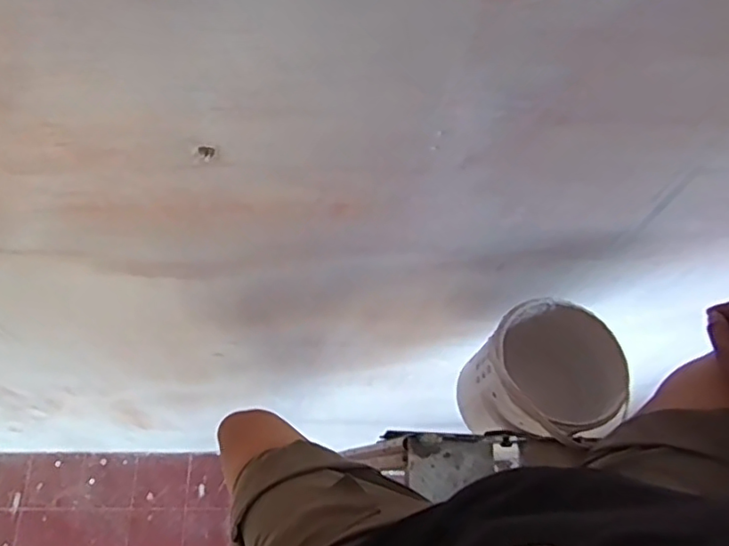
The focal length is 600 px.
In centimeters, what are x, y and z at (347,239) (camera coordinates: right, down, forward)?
(-2.3, -4.3, 77.3)

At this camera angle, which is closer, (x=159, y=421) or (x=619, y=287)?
(x=619, y=287)

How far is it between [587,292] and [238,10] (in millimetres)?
673

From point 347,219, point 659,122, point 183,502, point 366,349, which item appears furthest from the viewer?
point 183,502

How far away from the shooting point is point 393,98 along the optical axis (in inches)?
20.80

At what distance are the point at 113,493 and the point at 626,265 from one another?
6.939ft

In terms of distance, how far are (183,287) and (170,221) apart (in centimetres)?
18.9

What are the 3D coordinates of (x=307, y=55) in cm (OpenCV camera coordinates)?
(-4.6, -17.5, 48.0)

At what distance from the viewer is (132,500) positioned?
2.24m

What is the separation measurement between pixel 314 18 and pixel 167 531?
2.22 meters

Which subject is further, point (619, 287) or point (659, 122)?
point (619, 287)

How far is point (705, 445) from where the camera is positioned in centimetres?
62.3

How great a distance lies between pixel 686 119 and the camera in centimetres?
57.8

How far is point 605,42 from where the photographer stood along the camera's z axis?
482mm

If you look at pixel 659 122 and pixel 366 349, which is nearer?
pixel 659 122

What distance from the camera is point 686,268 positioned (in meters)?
0.88

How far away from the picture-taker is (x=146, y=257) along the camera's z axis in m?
0.79

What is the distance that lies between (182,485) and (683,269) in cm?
203.0

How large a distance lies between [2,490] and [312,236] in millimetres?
2174

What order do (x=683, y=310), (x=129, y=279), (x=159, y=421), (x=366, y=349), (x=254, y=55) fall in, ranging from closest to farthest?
1. (x=254, y=55)
2. (x=129, y=279)
3. (x=683, y=310)
4. (x=366, y=349)
5. (x=159, y=421)

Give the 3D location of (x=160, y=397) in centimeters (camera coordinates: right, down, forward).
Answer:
(-52.8, 32.4, 152.2)

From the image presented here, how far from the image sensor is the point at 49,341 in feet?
3.68

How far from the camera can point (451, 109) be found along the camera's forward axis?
543mm
